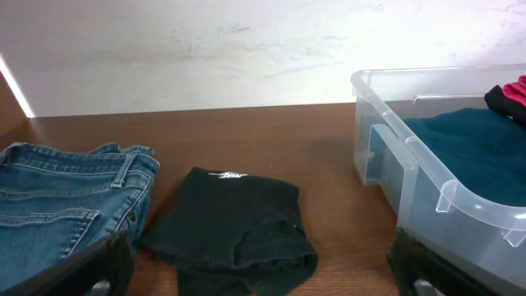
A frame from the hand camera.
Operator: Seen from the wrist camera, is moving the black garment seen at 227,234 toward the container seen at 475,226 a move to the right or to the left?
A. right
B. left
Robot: A
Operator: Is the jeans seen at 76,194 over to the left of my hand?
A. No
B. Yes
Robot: B
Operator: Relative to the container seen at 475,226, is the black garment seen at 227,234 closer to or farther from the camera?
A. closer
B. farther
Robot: B
